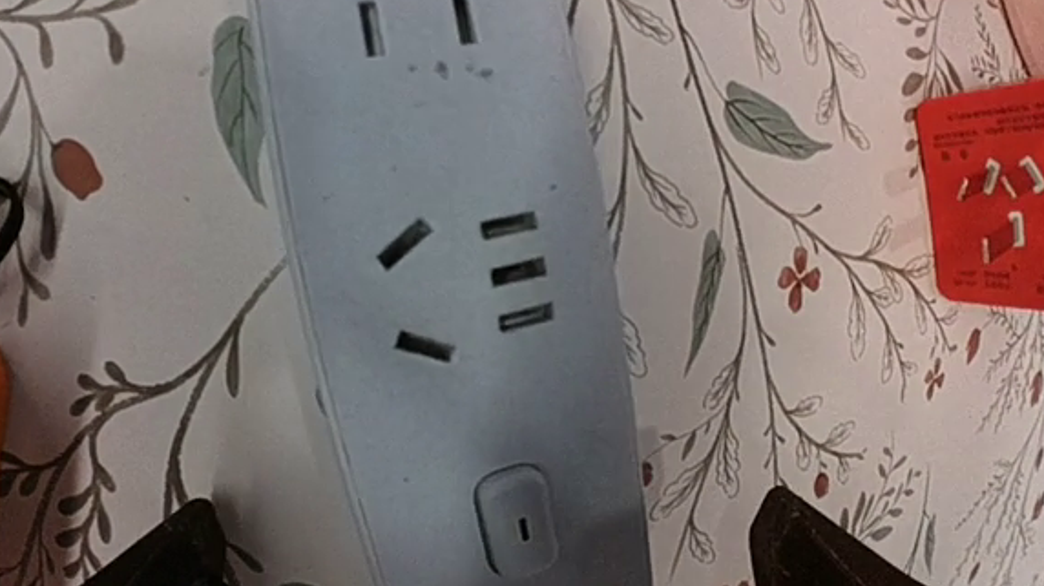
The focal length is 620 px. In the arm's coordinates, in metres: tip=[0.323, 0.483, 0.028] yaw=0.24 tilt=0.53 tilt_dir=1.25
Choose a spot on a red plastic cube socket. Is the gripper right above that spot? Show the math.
Red plastic cube socket: at (993, 234)
Going straight down, the gripper lands at: (486, 538)
Gap right in the picture ≈ 0.142 m
Gap up in the picture ≈ 0.046 m
Picture right, in the arm's axes = (cos(yaw), sin(yaw)) = (cos(0.24), sin(0.24)) = (0.971, 0.238)
Picture up, in the arm's axes = (-sin(yaw), cos(yaw)) = (-0.238, 0.971)
Move = gap right · picture right + gap up · picture up = 0.142 · (0.971, 0.238) + 0.046 · (-0.238, 0.971) = (0.127, 0.078) m
New position = tip + move = (0.323, 0.483) + (0.127, 0.078) = (0.450, 0.561) m
Length of the move = √(0.127² + 0.078²) = 0.149 m
Lined up (within 0.02 m)? 0.149 ≥ 0.02, so no
